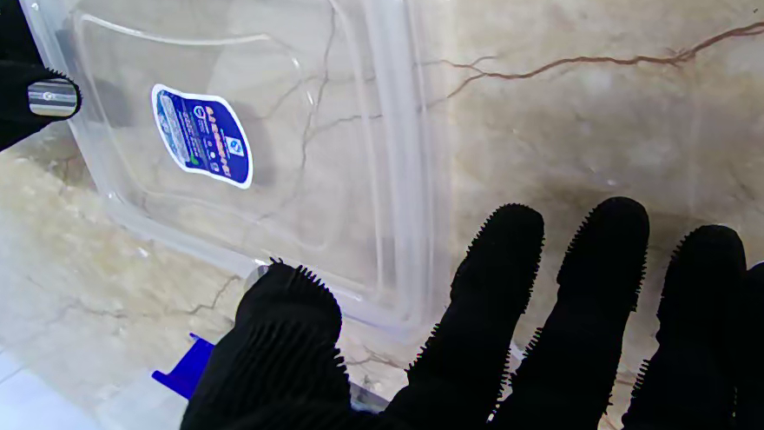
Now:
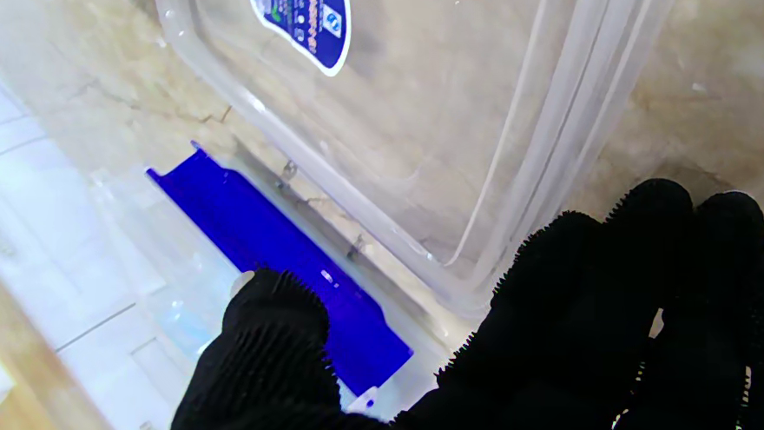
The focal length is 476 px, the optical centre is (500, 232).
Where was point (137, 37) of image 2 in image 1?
[119, 253]
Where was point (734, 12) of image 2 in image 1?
[617, 126]
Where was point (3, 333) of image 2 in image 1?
out of view
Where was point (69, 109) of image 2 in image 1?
[48, 335]
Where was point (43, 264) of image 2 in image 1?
out of view
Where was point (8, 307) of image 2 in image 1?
out of view
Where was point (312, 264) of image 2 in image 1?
hidden
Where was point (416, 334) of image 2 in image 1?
out of view
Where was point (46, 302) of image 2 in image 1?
out of view
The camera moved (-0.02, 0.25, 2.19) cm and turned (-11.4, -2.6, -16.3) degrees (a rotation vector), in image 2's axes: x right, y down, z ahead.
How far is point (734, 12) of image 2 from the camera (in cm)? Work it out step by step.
Same point in image 1: (617, 126)
Lens distortion: small
Without the rotation = (617, 126) rotated by (11.4, 2.6, 16.3) degrees = (689, 64)
Parallax in y = 64 − 12 = 52 px
Pixels from centre = 64 − 232 = -168 px
Depth = (focal length × move down − pixels from centre × move ahead) ÷ parallax = (476 × 0.25 − (-168) × 2.19) ÷ 52 = (119 − (-367.92)) ÷ 52 = 486.92 ÷ 52 = 9.4 cm
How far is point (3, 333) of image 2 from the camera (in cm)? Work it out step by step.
Same point in image 1: out of view, so can't triangulate
Depth ≈ 49.0 cm
